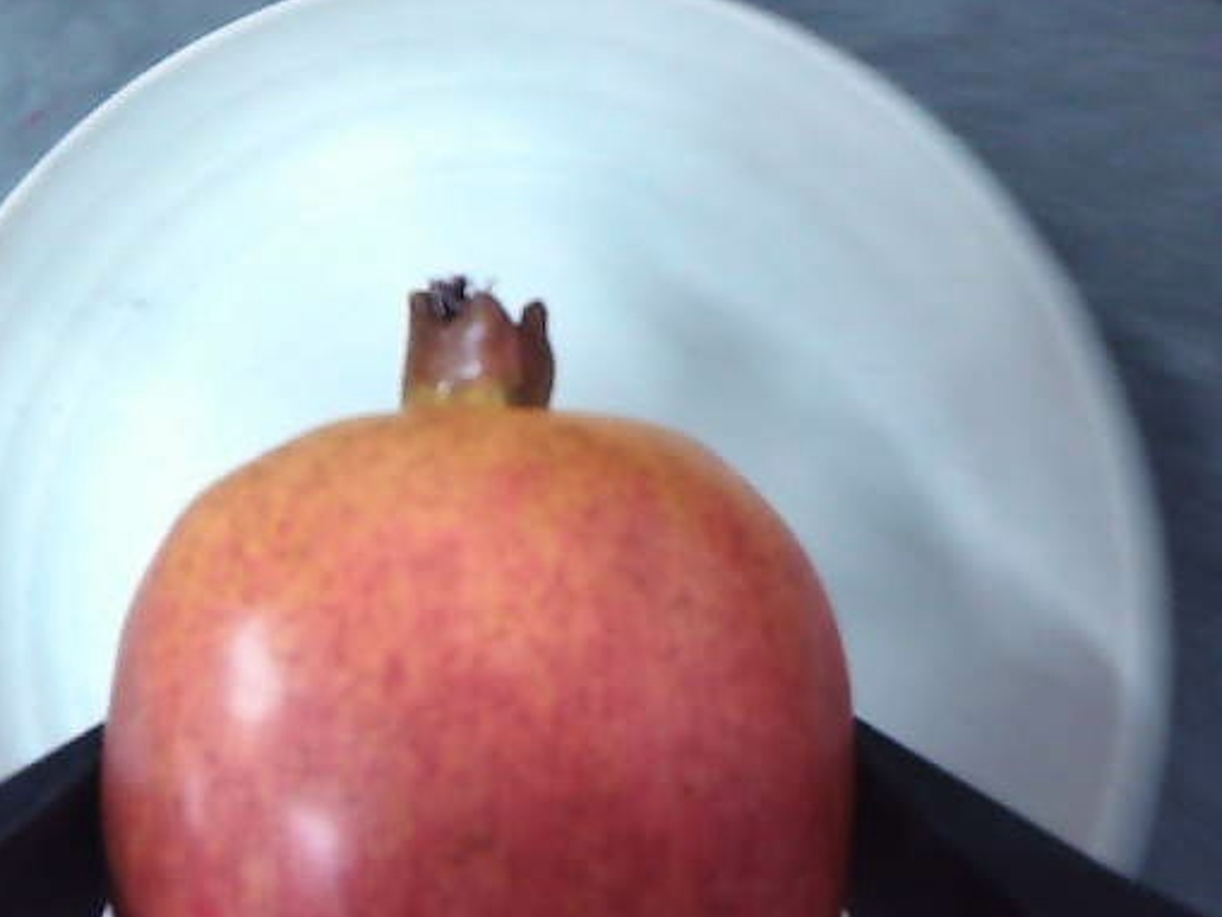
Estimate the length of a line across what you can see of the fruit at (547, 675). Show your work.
Physical size ≈ 6.7 cm
Edges: (116, 675), (846, 675)
Apparent size = 846 − 116 = 730 px
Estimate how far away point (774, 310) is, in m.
0.178
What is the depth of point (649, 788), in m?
0.084
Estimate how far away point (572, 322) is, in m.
0.191
